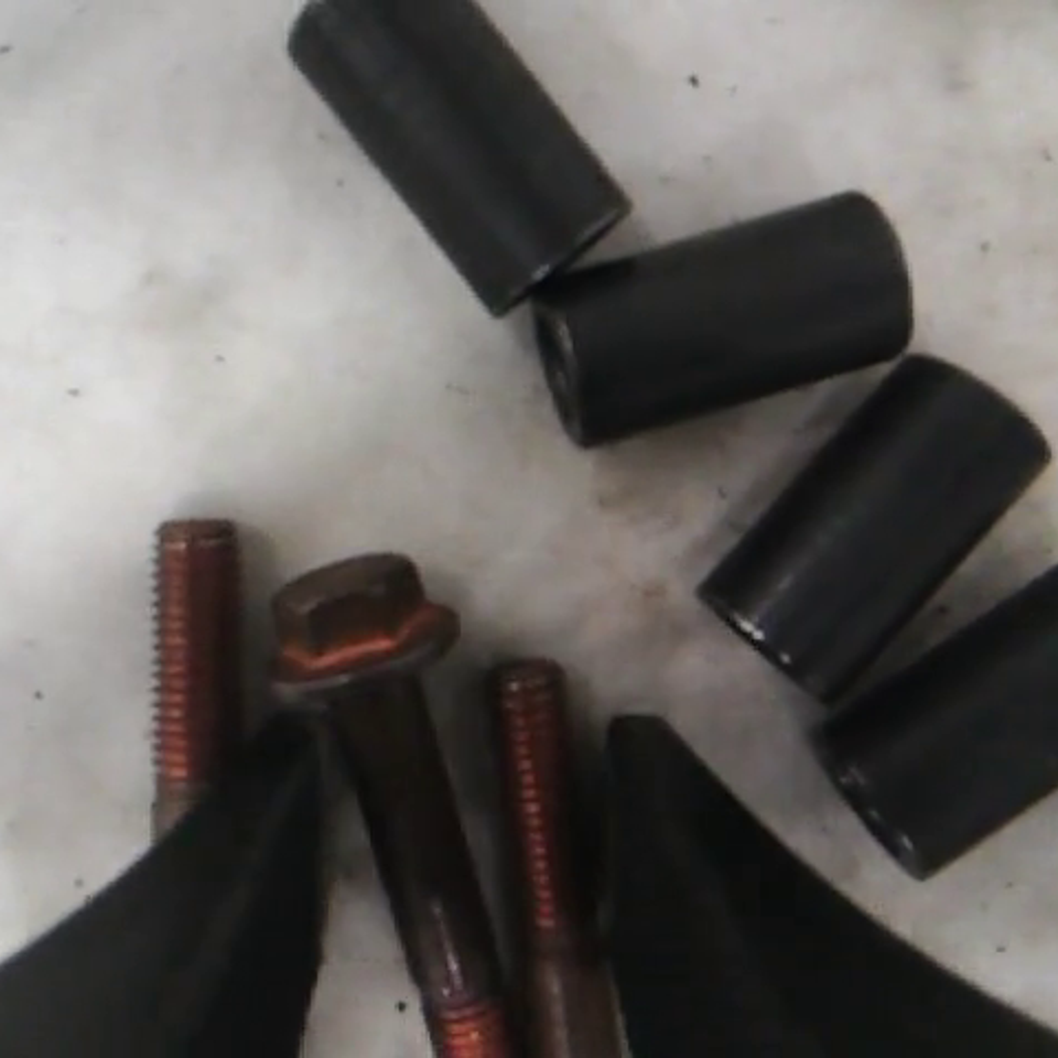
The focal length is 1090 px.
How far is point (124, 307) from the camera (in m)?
0.114
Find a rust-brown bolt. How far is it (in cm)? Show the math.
Pixel: (358, 622)
Edge pixels: (353, 557), (410, 970)
Apparent size = √((410 − 353)² + (970 − 557)²) = 417 px
Actual size ≈ 4.2 cm
Depth = focal length × actual size ÷ apparent size = 1090 × 4.2 ÷ 417 = 11.0 cm
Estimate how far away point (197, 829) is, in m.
0.087
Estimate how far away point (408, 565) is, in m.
0.108
